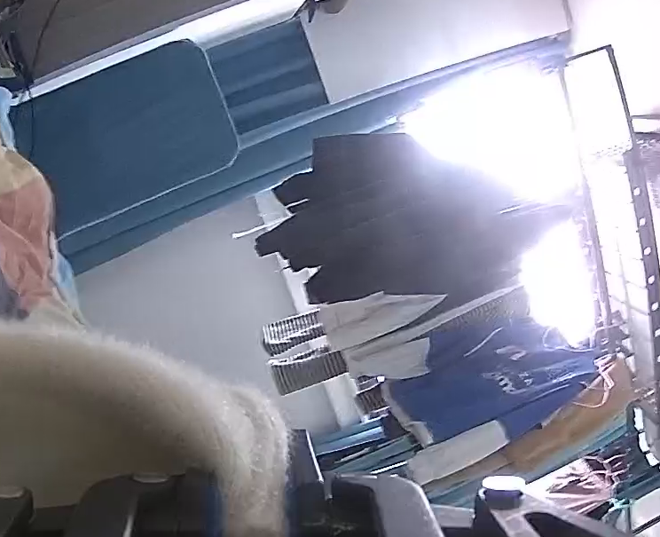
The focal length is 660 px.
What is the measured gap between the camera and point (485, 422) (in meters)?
1.79

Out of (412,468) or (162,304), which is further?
(162,304)

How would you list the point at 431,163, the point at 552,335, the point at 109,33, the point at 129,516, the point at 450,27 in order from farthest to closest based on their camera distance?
the point at 450,27, the point at 552,335, the point at 431,163, the point at 109,33, the point at 129,516

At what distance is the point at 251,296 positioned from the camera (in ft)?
8.97

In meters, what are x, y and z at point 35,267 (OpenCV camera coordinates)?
(-0.420, -0.004, 0.894)

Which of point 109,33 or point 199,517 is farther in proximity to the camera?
point 109,33

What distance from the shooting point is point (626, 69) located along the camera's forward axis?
2.36 m

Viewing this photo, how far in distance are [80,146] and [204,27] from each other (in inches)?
19.48

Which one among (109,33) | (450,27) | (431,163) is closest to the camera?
(109,33)

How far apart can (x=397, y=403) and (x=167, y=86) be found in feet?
3.73

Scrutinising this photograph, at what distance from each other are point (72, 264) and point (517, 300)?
167.6 cm

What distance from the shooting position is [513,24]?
8.375ft

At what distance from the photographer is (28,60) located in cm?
153.0

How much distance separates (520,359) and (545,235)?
0.40 meters

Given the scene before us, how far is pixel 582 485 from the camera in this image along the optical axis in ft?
6.79

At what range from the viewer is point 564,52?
2.64 metres

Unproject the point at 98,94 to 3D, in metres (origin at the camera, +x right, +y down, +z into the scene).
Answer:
(-0.591, -0.456, 1.613)

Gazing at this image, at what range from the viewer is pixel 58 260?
1.02m

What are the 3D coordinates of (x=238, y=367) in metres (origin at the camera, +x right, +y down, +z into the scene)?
(-0.389, 0.422, 2.809)

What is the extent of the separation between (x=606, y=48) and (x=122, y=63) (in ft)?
4.79

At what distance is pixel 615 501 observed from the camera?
2267 mm

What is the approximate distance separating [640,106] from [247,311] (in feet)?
5.91
